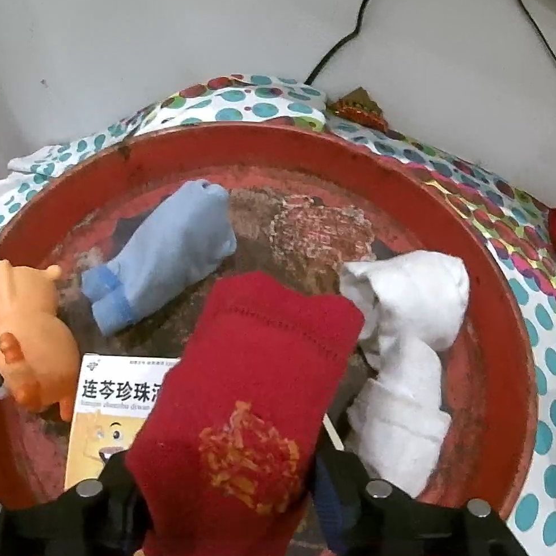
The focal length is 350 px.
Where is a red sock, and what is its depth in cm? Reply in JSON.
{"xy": [218, 460], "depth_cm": 8.8}
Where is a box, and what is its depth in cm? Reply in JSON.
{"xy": [118, 388], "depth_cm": 13.7}
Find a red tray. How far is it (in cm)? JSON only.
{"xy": [313, 202], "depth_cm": 24.0}
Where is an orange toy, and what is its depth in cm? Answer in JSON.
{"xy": [29, 347], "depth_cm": 12.4}
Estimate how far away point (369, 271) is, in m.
0.16
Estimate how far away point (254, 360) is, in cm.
10.0
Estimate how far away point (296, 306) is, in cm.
10.9
